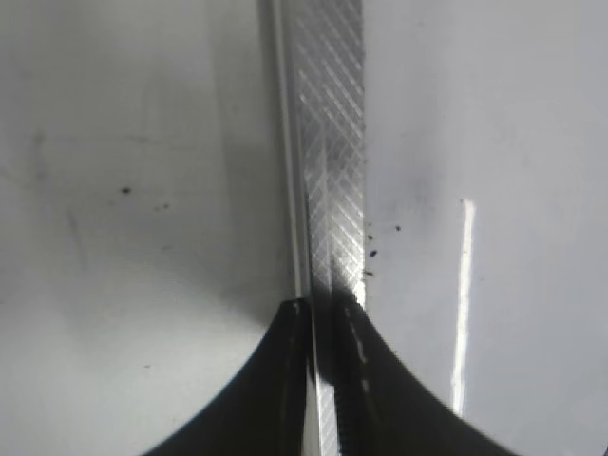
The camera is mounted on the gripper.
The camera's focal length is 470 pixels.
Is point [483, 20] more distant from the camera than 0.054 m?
Yes
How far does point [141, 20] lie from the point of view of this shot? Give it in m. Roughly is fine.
0.09 m
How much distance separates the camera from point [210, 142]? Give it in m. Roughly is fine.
0.10 m
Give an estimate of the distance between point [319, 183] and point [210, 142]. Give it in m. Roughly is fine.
0.03 m
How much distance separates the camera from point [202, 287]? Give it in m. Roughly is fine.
0.12 m
